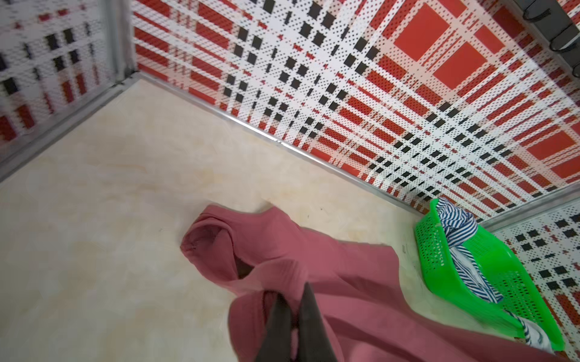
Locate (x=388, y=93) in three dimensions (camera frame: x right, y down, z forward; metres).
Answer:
(0.224, -0.190, 0.482)

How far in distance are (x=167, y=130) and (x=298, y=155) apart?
1.027 ft

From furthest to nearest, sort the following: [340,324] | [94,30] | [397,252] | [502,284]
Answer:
[502,284] > [397,252] > [94,30] > [340,324]

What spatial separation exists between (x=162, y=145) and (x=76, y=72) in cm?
20.7

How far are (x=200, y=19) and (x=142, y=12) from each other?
0.372ft

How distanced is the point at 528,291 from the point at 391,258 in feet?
1.446

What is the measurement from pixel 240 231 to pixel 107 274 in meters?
0.170

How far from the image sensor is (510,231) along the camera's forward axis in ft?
2.301

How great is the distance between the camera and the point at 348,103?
1.672 feet

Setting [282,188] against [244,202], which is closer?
[244,202]

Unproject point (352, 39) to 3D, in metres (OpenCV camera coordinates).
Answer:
(0.119, -0.264, 0.409)

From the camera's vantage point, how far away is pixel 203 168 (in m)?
0.394

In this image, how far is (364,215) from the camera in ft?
1.803

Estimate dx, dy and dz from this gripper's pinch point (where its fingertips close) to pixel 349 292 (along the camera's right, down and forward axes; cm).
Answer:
(10.0, 13.9, 26.9)

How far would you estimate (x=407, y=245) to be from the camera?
56.5cm

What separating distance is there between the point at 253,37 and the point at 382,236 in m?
0.537

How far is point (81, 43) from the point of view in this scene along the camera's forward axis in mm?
367

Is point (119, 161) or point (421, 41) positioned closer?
point (119, 161)

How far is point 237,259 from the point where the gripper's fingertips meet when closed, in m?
0.256

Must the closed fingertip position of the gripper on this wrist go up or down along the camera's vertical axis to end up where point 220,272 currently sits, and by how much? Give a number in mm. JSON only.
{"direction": "down", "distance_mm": 77}

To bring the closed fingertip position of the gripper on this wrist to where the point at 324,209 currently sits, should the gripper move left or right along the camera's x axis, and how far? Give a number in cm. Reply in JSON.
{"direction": "right", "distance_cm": 7.6}

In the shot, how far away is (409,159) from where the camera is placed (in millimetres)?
618

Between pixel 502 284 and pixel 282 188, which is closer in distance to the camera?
pixel 282 188

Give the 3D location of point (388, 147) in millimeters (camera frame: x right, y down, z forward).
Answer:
(280, -86, 598)

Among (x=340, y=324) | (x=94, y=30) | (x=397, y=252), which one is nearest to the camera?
(x=340, y=324)

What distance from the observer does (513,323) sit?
1.429 feet

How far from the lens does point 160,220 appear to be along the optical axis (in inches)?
12.18
